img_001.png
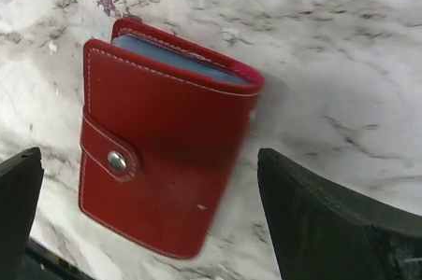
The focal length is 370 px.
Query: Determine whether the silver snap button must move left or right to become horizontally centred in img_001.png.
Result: right
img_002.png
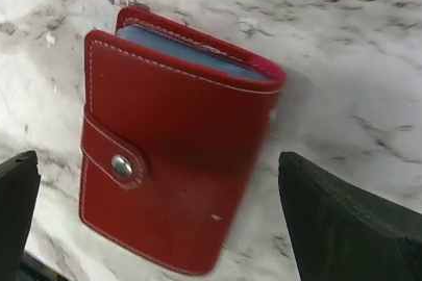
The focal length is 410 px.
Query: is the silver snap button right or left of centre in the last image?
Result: left
